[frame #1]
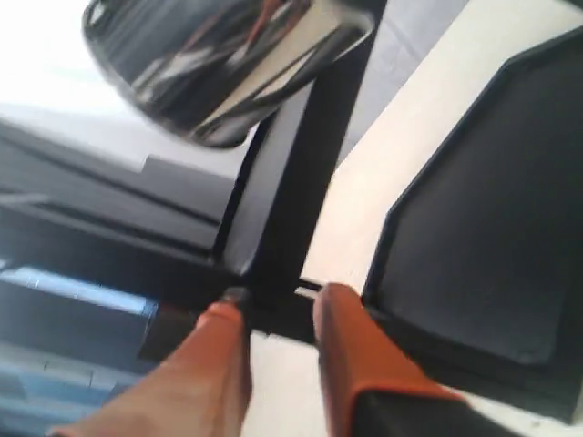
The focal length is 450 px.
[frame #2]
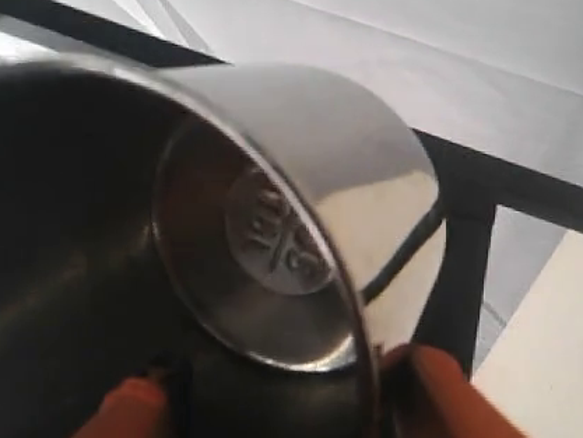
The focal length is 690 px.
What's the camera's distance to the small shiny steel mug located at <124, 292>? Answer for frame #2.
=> 16.0 centimeters
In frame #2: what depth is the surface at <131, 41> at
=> 19.3 centimeters
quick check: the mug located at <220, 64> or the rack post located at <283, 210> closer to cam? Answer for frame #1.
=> The mug
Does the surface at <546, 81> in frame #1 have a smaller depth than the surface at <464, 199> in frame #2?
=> No
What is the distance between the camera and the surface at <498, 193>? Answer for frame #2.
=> 19.5 centimeters
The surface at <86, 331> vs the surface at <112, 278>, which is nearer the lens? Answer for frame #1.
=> The surface at <112, 278>
